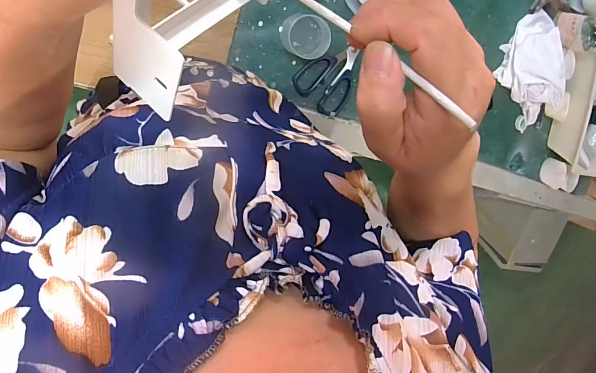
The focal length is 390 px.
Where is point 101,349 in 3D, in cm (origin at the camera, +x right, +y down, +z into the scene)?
(-7.3, 6.8, 13.0)

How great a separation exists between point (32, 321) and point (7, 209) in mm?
71

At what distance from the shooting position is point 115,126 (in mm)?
210

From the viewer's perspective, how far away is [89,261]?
0.149 meters

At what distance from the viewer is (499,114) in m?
0.717

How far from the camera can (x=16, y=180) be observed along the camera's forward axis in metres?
0.179

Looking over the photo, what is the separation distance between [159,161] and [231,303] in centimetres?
9.0

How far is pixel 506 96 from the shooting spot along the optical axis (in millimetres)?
706

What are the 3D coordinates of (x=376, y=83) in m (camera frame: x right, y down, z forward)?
(0.035, -0.042, 0.159)

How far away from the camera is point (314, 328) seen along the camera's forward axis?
17.6cm

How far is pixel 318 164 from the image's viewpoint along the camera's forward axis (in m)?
0.264

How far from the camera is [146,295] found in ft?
0.494

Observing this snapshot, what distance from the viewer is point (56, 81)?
16.5 centimetres

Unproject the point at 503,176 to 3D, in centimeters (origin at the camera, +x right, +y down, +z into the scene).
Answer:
(47.8, -0.6, 79.6)
